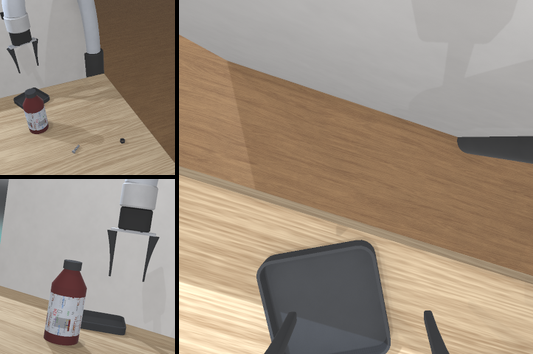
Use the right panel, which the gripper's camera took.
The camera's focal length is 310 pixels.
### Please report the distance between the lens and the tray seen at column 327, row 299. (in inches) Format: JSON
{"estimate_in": 10.4}

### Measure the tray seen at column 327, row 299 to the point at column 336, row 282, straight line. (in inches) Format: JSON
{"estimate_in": 0.6}

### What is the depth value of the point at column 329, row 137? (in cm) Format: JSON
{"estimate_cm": 103.8}

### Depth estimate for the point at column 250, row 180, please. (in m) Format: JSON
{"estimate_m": 1.067}

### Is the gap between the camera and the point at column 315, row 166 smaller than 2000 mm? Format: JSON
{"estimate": true}

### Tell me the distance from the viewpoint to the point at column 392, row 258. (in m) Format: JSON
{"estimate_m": 0.260}

